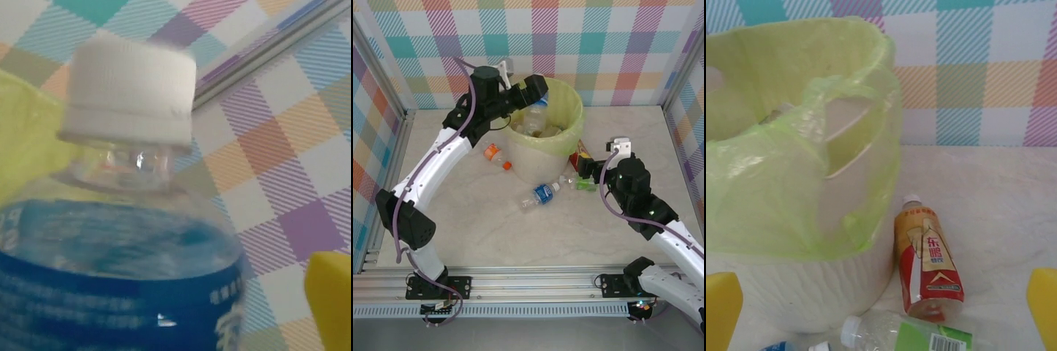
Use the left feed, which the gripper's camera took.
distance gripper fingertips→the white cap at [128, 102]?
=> 1.8 in
